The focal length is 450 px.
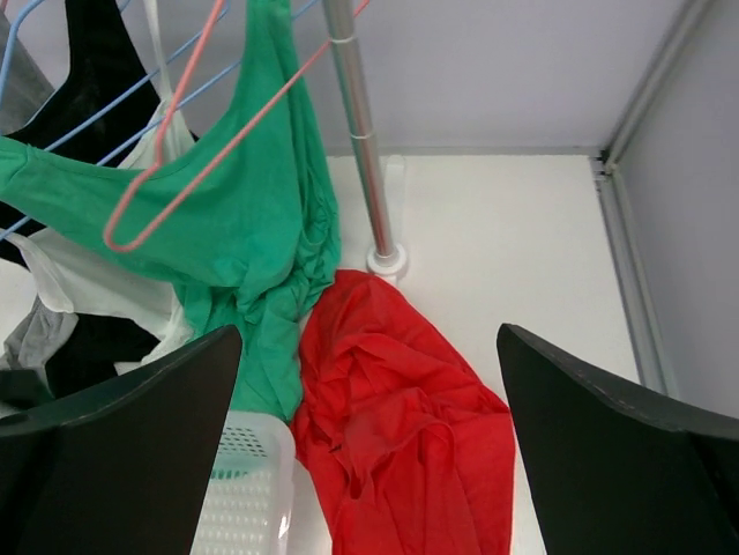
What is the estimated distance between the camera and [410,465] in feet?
1.508

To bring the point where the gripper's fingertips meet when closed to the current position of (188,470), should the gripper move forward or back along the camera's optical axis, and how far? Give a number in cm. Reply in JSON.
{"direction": "back", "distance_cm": 4.0}

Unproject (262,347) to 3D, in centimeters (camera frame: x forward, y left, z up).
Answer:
(53.2, 12.8, -7.6)

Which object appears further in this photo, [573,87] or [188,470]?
[573,87]

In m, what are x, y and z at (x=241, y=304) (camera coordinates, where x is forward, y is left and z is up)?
(0.543, 0.156, -0.026)

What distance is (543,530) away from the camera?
11.4 cm

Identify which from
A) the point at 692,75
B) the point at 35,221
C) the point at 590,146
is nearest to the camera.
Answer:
the point at 35,221

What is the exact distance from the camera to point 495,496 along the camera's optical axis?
1.595ft

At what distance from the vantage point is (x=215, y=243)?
504 mm

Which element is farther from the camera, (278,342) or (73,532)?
(278,342)

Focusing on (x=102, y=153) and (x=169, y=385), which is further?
(x=102, y=153)

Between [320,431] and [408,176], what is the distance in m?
0.415

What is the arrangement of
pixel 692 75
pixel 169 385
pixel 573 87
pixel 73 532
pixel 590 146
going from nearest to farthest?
pixel 73 532 → pixel 169 385 → pixel 692 75 → pixel 573 87 → pixel 590 146

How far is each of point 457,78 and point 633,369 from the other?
0.455 metres

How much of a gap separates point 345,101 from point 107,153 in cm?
28.6

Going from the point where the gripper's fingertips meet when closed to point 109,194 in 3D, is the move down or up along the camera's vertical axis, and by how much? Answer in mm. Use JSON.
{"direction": "up", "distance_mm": 94}

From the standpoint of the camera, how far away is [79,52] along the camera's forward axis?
17.08 inches

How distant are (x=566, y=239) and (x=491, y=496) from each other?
36.7cm

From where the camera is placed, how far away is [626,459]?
76 mm

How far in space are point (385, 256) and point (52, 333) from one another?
1.496 feet

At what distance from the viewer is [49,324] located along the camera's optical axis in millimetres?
603

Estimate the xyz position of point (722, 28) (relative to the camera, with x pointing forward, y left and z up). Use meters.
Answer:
(0.505, -0.396, 0.287)

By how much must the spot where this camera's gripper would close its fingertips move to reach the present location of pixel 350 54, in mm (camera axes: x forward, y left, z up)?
(196, 14, 193)

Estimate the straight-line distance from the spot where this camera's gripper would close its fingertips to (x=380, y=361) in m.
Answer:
0.378

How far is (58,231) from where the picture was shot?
1.197 ft

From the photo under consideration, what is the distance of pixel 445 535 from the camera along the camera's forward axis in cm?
44.2

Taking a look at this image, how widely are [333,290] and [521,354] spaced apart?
19.18 inches
